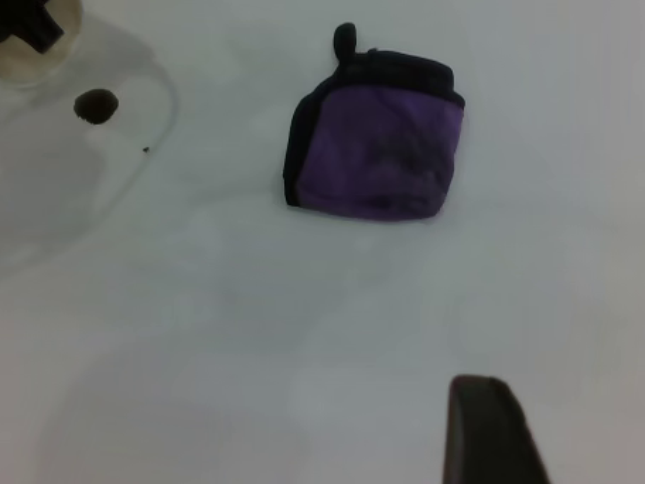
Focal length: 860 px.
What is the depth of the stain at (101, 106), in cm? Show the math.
Physical span ≈ 3.1 cm
Edge pixels: (74, 106), (118, 106)
Apparent span = 118 − 74 = 44 px
Depth = focal length × physical span / apparent span = 860 × 3.1 / 44 = 60.6 cm
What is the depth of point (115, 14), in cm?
66.0
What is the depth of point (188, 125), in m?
0.599
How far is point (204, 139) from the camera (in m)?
0.592
